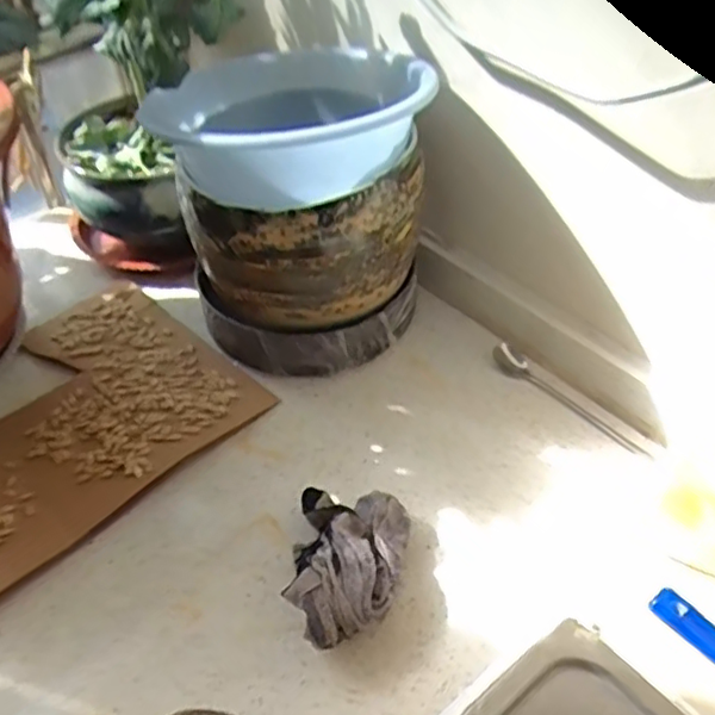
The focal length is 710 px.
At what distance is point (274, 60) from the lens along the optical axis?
0.68 meters

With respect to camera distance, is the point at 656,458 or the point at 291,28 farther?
the point at 291,28

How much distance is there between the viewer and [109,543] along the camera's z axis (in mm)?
541

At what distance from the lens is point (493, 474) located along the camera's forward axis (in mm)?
577

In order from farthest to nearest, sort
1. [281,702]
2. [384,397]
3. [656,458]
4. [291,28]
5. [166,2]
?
1. [291,28]
2. [384,397]
3. [656,458]
4. [166,2]
5. [281,702]

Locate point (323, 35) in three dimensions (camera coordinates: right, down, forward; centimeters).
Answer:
(-3.4, -32.7, 72.0)

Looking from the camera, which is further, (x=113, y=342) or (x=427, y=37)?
(x=113, y=342)

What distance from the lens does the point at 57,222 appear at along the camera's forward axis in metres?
0.94

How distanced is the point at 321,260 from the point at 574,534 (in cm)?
28.9

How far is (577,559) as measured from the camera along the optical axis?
51.9 cm

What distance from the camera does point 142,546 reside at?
1.764 feet

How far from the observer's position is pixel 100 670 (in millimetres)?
472

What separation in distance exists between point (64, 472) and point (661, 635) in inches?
18.24

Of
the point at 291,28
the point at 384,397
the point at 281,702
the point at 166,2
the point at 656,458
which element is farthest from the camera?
the point at 291,28

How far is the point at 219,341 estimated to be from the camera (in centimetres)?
66.4

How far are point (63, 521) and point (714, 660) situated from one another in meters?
0.47

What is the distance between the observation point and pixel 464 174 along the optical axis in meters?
0.67

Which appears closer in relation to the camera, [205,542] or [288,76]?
[205,542]

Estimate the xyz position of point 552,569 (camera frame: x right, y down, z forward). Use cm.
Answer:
(14.1, 15.4, 51.5)

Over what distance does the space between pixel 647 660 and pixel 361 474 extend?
0.790 ft

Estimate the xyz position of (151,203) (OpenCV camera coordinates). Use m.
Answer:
(-0.203, -0.152, 0.701)

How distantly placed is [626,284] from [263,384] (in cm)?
33.5

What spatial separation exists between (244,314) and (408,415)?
0.17 metres
